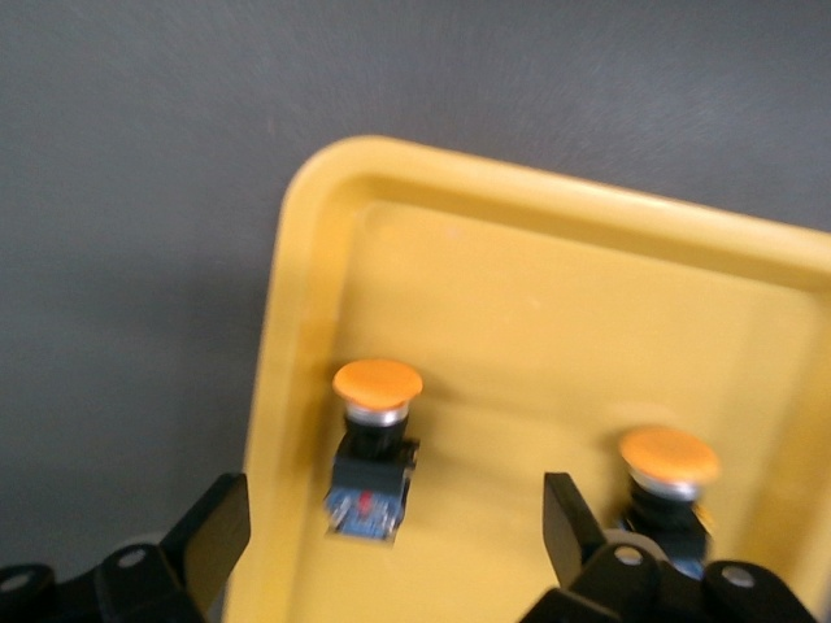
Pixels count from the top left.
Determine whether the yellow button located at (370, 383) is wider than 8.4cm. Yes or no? no
